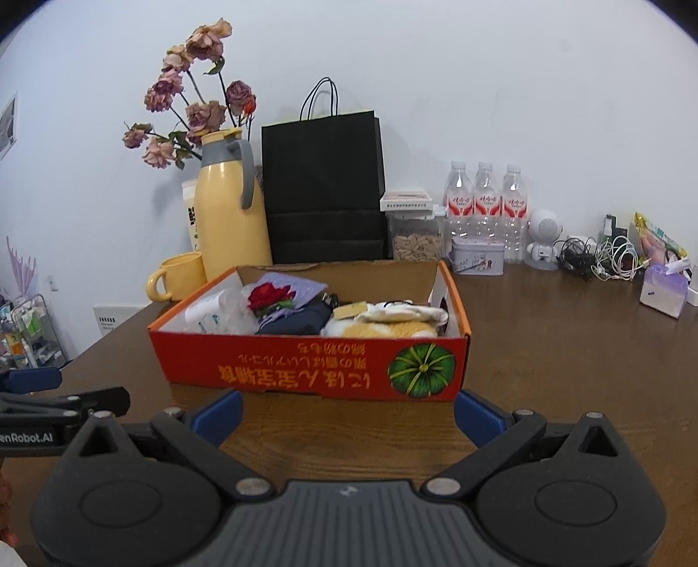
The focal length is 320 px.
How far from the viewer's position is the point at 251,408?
0.967 feet

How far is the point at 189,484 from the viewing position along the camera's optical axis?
51 mm

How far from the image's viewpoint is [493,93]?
54.8cm

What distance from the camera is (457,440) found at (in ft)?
0.792

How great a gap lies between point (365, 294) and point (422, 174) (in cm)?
36.4

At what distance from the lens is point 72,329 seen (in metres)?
1.189

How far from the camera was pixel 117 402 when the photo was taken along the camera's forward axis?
152 millimetres

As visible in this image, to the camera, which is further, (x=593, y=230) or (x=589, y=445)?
(x=593, y=230)

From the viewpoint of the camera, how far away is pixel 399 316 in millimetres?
309

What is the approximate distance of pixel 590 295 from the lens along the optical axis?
488mm

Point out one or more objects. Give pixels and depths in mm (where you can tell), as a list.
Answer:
- tin (476, 260): 592 mm
- tissue pack (661, 295)
- purple cloth (301, 286)
- seed jar (415, 231): 607 mm

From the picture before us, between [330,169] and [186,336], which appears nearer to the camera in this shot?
[186,336]

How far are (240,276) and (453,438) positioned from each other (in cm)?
40.7

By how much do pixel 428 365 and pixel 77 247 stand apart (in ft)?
4.677

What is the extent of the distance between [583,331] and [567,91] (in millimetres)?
587

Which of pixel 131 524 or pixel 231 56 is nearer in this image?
pixel 131 524

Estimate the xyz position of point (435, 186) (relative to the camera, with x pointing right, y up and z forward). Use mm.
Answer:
(193, 291, 674)

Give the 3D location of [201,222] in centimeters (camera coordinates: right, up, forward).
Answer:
(-27.6, 17.2, 54.4)
